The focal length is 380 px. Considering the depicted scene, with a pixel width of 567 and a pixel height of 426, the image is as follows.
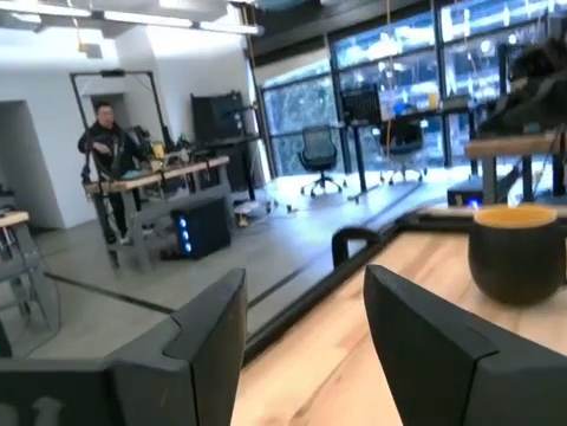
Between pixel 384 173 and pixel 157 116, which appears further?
pixel 384 173

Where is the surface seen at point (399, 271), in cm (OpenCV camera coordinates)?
(18.7, 9.5, 62.4)

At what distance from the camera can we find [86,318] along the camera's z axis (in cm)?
234.2

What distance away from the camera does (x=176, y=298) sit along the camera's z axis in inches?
96.37

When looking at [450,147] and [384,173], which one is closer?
[450,147]

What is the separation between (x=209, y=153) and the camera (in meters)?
3.573

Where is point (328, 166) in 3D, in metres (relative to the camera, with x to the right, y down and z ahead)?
(0.532, -0.550, 4.558)

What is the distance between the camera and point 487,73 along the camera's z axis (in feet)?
13.160

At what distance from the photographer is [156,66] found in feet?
14.328

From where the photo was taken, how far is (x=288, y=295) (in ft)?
7.455

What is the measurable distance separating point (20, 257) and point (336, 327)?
2285 millimetres

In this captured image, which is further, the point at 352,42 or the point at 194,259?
the point at 352,42

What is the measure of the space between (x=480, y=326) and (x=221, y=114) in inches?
158.91

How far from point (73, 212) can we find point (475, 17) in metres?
4.953

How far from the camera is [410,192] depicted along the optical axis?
4.077 metres

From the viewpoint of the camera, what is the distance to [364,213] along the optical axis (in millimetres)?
3629

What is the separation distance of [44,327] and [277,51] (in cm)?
423.0

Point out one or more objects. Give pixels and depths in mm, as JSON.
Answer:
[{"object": "person", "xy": [109, 142], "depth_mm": 3004}]
